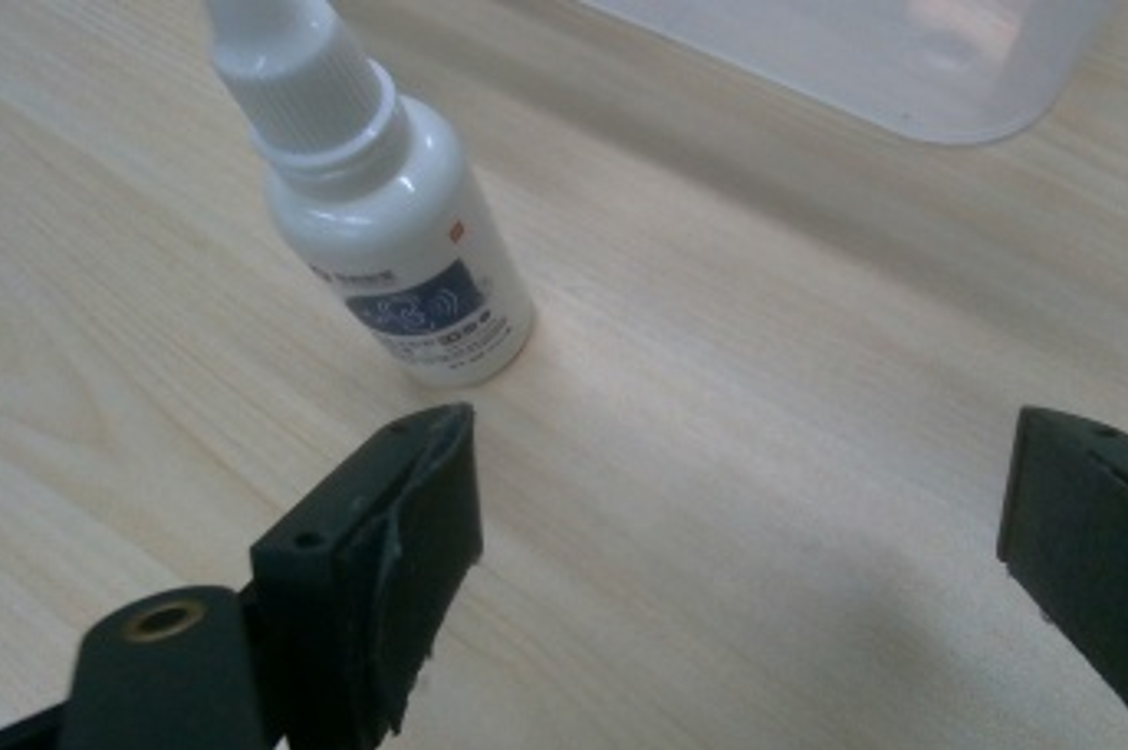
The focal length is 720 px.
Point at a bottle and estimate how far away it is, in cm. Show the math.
Location: (376, 205)
Endpoints: (274, 222), (454, 141)
Apparent size = √((454 - 274)² + (222 - 141)²) = 197 px
True size ≈ 2.8 cm
Depth = focal length · true size / apparent size = 720 · 2.8 / 197 = 10.2 cm
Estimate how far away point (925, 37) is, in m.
0.175
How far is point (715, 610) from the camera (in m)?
0.126
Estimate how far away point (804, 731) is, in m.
0.117
